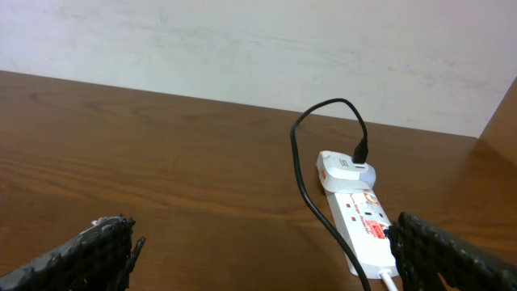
[request] Tell me the sideways distance I'd have to cover to line up with the white adapter. [centimetres] Use signs: + is right.
[reply] +11.6
[request] If the hand keeps moving straight where it points, how far until the fingertips are level with the white adapter, in centimetres?
[reply] 21.6
